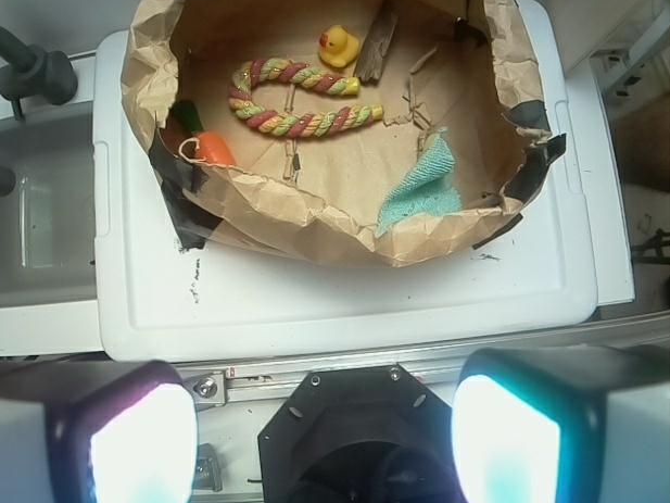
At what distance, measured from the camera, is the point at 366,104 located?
306 millimetres

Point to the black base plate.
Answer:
[356,440]

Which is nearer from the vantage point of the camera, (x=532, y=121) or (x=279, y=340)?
(x=532, y=121)

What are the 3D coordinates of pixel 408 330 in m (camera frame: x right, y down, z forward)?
(0.059, 0.063, 0.289)

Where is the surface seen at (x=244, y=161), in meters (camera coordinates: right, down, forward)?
(-0.074, -0.075, 0.293)

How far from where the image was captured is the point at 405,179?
0.914ft

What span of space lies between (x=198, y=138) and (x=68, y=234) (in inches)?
5.70

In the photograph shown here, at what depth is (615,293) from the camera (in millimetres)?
304

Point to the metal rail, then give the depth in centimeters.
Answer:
(281, 377), 27.8 centimeters

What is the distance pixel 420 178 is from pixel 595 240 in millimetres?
171

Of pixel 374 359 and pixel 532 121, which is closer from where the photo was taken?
pixel 532 121

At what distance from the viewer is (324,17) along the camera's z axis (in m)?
0.295

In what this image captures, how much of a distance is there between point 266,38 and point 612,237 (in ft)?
1.138

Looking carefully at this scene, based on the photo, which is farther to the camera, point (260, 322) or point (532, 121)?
point (260, 322)

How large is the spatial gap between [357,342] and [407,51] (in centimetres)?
25.0

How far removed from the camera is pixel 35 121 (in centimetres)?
29.0

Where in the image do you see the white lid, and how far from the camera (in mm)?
(340, 299), 288 mm

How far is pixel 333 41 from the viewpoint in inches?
11.35

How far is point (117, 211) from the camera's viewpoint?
0.926 ft

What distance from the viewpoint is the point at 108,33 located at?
11.58 inches
